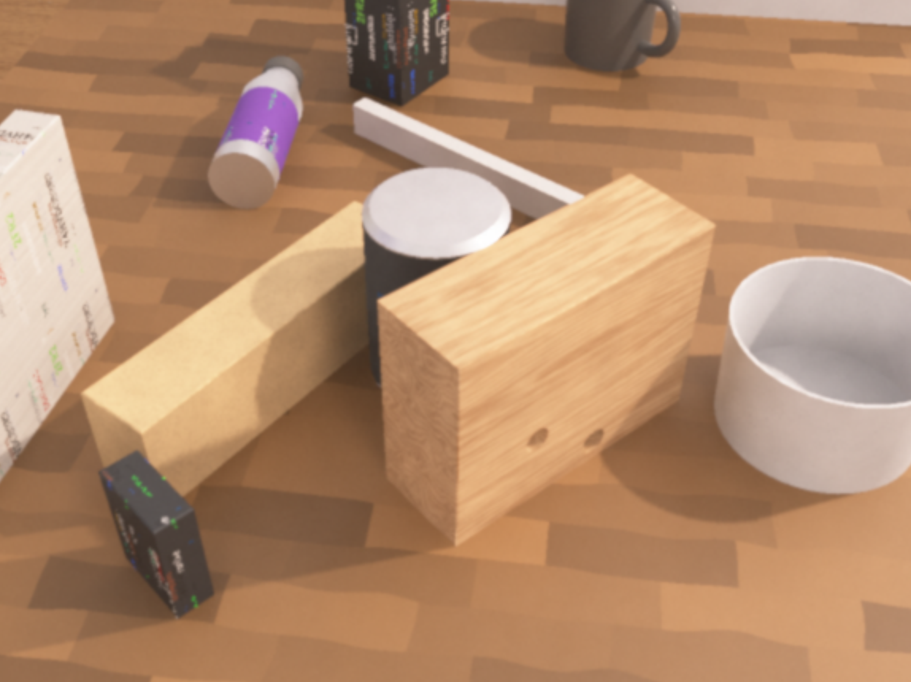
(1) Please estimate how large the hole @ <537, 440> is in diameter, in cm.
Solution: approx. 1.4 cm
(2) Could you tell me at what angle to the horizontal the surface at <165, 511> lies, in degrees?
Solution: approx. 0 deg
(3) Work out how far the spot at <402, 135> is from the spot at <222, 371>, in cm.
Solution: approx. 29.5 cm
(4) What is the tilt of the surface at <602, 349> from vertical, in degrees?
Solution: approx. 0 deg
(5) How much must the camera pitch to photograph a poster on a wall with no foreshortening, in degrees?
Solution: approx. 42 deg
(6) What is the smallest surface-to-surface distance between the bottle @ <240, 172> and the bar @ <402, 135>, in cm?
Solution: approx. 3.6 cm
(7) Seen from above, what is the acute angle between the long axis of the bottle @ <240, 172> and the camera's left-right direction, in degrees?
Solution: approx. 85 deg
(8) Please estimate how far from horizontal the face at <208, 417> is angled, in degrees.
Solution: approx. 90 deg
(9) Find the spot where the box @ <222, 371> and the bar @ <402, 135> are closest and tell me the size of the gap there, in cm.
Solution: approx. 11.8 cm
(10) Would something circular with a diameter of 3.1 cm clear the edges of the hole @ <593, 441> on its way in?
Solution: nope
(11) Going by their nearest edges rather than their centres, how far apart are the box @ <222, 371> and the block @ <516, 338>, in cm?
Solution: approx. 7.2 cm
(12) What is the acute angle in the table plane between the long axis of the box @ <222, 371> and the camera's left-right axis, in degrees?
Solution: approx. 53 deg
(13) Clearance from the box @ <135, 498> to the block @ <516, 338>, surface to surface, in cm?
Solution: approx. 10.4 cm
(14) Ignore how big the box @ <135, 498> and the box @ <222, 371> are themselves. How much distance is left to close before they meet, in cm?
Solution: approx. 1.4 cm
